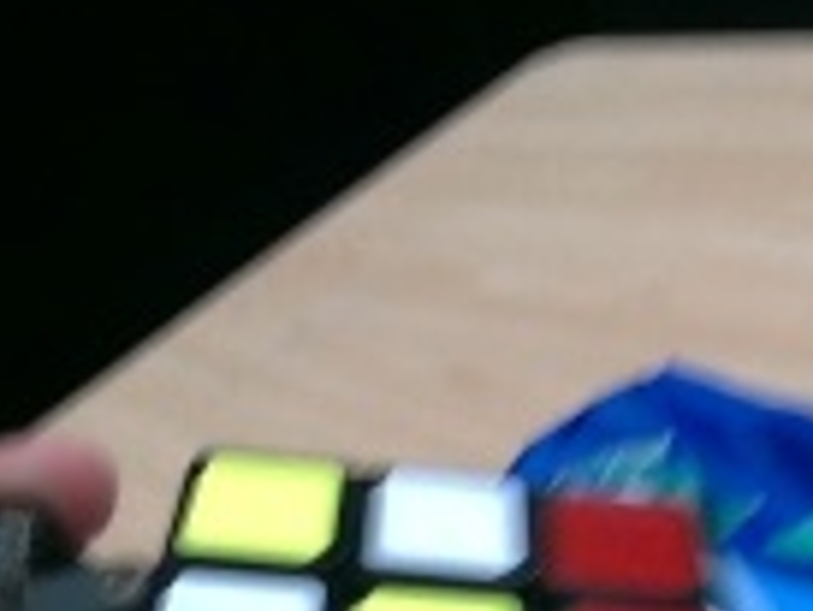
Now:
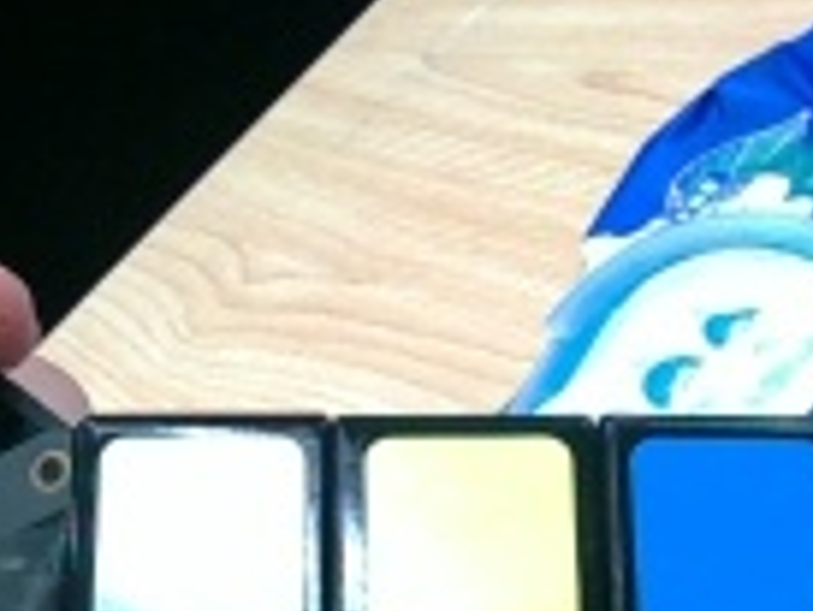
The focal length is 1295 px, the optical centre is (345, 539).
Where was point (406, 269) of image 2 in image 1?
hidden
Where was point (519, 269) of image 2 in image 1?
hidden
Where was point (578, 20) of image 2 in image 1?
[442, 323]
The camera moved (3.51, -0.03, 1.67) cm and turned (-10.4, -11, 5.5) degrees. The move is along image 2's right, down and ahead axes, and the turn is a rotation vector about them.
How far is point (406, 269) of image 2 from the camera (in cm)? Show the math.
In image 1: hidden, so can't triangulate
Depth: about 38.4 cm
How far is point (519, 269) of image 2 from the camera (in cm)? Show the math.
In image 1: hidden, so can't triangulate
Depth: about 35.1 cm
